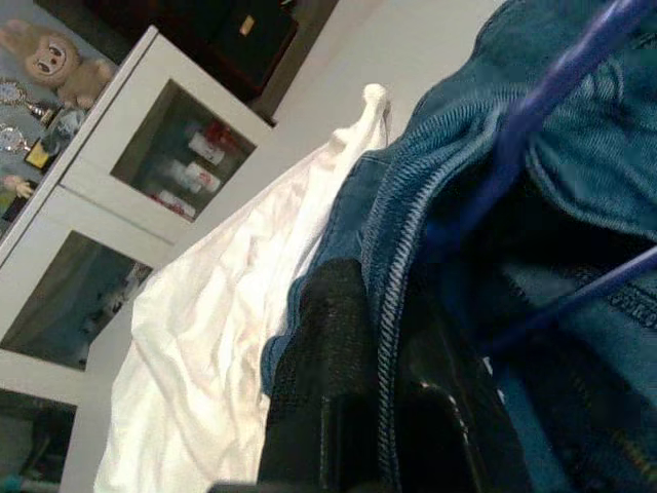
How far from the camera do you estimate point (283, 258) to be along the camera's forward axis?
1.236 feet

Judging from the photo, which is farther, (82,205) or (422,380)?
(82,205)

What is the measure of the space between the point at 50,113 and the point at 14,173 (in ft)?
0.537

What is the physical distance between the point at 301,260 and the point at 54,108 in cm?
97.7

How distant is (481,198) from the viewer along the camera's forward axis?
3.04 inches

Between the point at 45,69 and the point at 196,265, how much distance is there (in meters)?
0.808

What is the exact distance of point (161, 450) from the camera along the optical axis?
0.377m

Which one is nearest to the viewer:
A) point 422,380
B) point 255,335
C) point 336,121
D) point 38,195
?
point 422,380

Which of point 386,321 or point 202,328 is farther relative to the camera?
point 202,328

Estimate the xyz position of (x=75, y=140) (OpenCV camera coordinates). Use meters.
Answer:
(-0.506, -0.211, 0.808)

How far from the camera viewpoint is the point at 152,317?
0.515 meters

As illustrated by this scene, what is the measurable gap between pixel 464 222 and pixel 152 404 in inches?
17.34

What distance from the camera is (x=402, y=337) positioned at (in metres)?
0.065

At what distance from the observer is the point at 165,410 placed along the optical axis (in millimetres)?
406

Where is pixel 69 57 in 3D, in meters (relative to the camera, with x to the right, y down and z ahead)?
(-0.633, -0.455, 0.985)

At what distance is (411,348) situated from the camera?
0.063m

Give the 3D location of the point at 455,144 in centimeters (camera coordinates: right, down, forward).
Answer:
(2.1, -1.8, 7.4)

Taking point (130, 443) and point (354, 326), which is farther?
point (130, 443)

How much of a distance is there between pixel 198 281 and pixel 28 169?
0.778m

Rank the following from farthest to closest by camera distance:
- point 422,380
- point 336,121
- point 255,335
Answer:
1. point 336,121
2. point 255,335
3. point 422,380

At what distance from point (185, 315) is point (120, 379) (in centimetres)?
12.6

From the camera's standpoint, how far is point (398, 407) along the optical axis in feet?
0.199

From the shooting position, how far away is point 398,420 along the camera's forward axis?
6.1 cm
